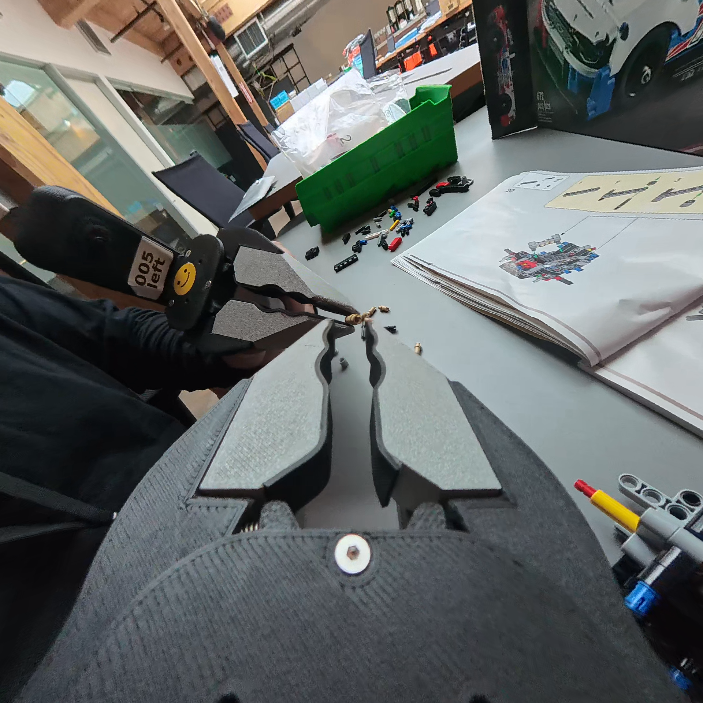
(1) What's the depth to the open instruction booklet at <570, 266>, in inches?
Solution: Its depth is about 9.1 inches.
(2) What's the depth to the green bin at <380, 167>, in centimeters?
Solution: Approximately 50.5 centimeters.
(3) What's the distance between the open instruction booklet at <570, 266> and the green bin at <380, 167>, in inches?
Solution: Roughly 15.3 inches.
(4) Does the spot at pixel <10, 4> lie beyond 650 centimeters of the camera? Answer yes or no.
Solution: no
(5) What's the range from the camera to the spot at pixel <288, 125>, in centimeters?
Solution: Its depth is about 59.6 centimeters.
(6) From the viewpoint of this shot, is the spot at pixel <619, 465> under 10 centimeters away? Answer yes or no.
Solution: no
